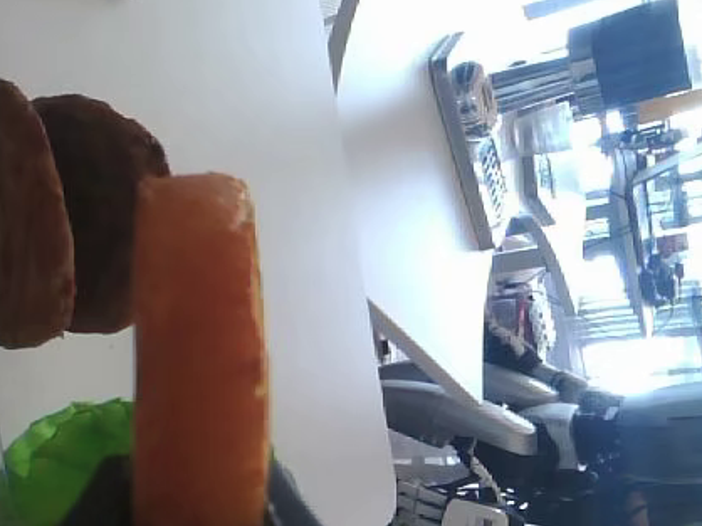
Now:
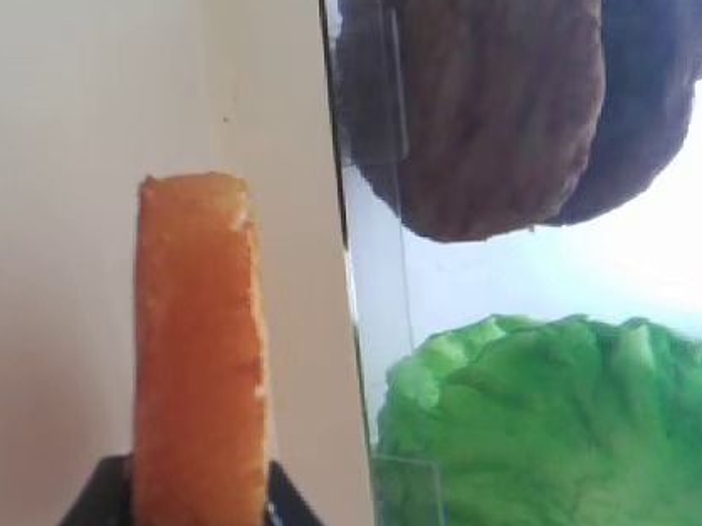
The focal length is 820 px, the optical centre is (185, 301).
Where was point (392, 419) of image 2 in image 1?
[2, 491]
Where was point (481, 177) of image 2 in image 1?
[17, 300]
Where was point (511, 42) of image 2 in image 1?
[15, 209]
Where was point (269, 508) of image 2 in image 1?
on the gripper
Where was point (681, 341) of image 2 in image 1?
hidden
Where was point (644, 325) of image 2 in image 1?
hidden
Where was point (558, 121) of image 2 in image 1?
[45, 262]
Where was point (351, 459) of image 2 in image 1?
out of view
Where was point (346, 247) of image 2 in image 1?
out of view
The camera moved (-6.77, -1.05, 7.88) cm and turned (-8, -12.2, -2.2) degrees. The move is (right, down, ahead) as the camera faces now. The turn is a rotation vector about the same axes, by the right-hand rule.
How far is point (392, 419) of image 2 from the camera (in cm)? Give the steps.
Same point in image 1: (2, 491)
Lens distortion: small
Without the rotation = (2, 491) rotated by (8, 12.2, 2.2) degrees = (177, 366)
Parallax in x = 177 - 392 = -215 px
Pixels from centre = 177 - 185 = -8 px
Depth = (focal length * move right - pixels from centre * move ahead) / parallax = (820 * (-6.77) - (-8) * 7.88) / (-215) = (-5551.4 - (-63.04)) / (-215) = -5488.36 / (-215) = 25.5 cm
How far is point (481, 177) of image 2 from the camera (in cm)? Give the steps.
Same point in image 1: (17, 300)
Lens distortion: small
Without the rotation = (17, 300) rotated by (8, 12.2, 2.2) degrees = (196, 182)
Parallax in x = 196 - 481 = -285 px
Pixels from centre = 196 - 185 = 11 px
Depth = (focal length * move right - pixels from centre * move ahead) / parallax = (820 * (-6.77) - 11 * 7.88) / (-285) = (-5551.4 - 86.68) / (-285) = -5638.08 / (-285) = 19.8 cm
